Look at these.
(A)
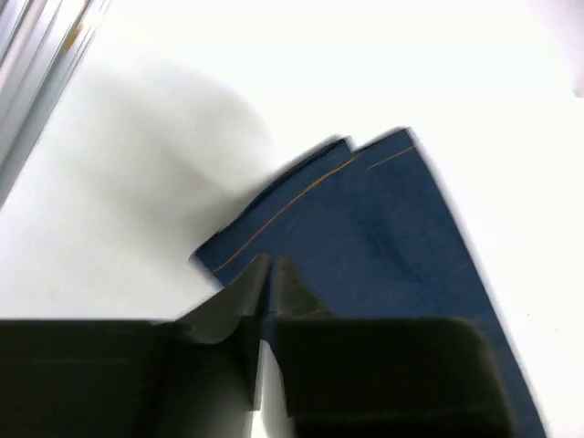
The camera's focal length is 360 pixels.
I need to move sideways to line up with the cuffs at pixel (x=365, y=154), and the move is 58 millimetres to the right.
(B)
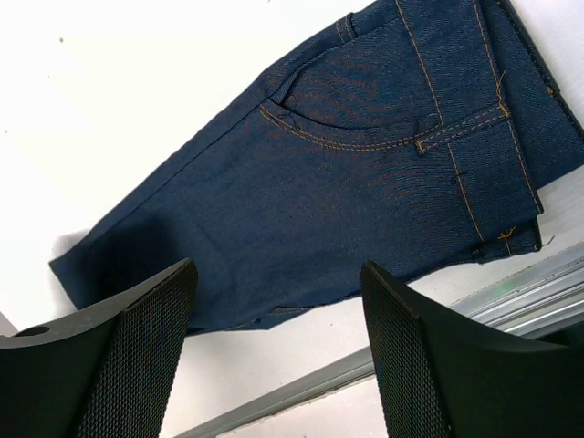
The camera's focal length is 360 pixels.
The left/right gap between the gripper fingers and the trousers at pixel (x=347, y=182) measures 50 millimetres to the right.
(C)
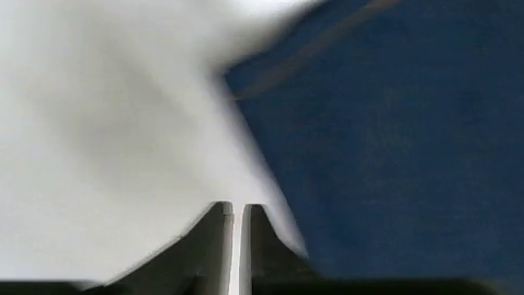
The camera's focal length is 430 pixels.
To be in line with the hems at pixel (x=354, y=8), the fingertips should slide 56 millimetres to the right.
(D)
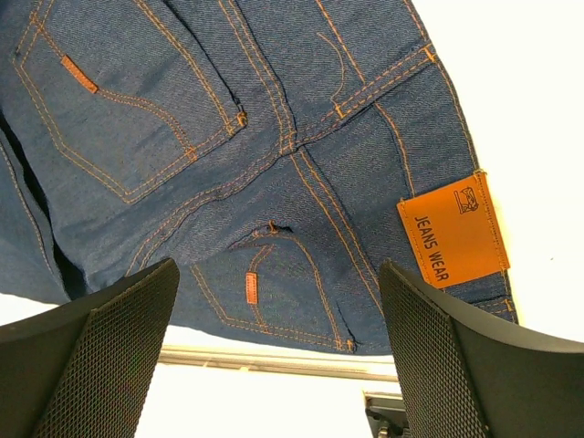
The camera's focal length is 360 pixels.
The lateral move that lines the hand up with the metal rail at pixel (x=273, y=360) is 12 millimetres to the left.
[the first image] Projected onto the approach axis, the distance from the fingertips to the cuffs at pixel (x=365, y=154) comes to 105 millimetres.
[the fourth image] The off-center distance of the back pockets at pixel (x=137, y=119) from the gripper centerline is 117 millimetres to the left.
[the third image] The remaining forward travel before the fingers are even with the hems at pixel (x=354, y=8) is 119 millimetres.
